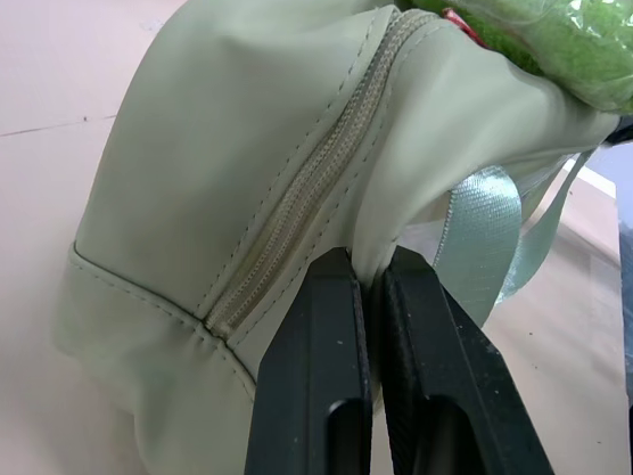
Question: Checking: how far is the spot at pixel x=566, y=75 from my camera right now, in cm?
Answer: 10.9

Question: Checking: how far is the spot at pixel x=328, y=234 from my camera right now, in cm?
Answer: 10.3

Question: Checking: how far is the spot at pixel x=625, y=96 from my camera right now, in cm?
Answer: 10.8

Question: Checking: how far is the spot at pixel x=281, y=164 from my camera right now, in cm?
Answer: 10.8

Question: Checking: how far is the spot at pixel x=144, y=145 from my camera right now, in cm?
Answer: 11.7

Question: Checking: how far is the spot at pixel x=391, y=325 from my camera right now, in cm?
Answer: 7.1

